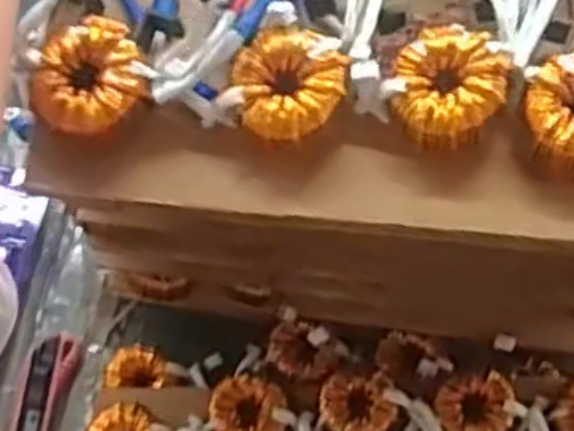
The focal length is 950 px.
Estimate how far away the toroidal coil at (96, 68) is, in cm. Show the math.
Opposite edges: (90, 14), (90, 137)
True span ≈ 6.2 cm
Span in pixels = 137 - 14 = 123 px
Depth = focal length * true span / span in pixels = 950 * 6.2 / 123 = 47.9 cm
